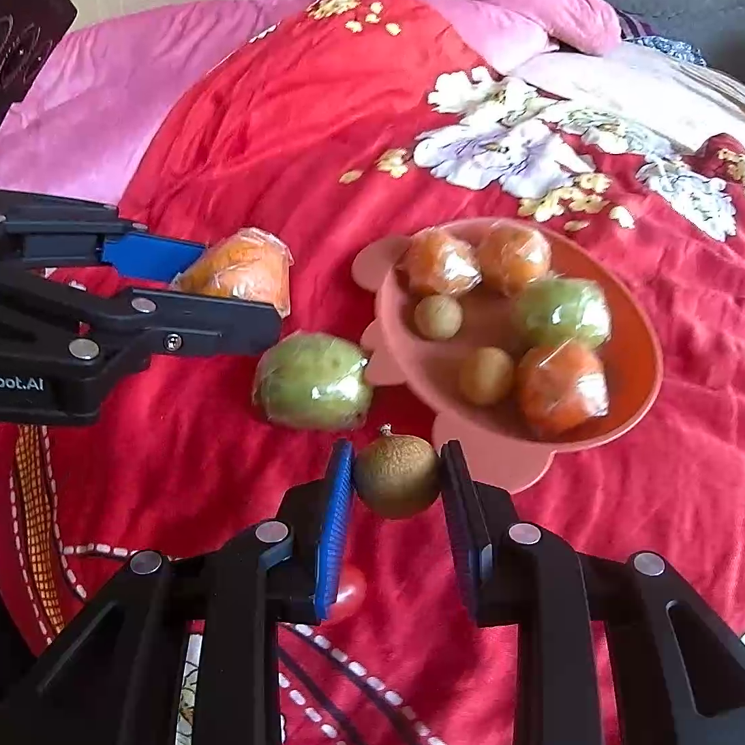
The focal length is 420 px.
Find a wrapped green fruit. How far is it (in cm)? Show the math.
Pixel: (312, 382)
Endpoints: (255, 377), (370, 385)
Size in pixels = sqrt((370 - 255)^2 + (385 - 377)^2) = 115 px
Physical size ≈ 5.0 cm
Distance from the camera = focal length * physical size / size in pixels = 420 * 5.0 / 115 = 18.3 cm
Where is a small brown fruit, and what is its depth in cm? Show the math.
Pixel: (398, 475)
Endpoints: (367, 507), (429, 443)
Size in pixels = sqrt((429 - 367)^2 + (507 - 443)^2) = 89 px
Physical size ≈ 2.5 cm
Distance from the camera = focal length * physical size / size in pixels = 420 * 2.5 / 89 = 11.8 cm
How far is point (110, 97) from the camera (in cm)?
29.5
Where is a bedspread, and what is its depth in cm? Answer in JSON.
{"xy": [708, 515], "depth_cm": 13.0}
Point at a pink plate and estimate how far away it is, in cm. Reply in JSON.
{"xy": [641, 409], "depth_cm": 15.6}
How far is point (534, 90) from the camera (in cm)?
43.5
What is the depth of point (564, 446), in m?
0.15
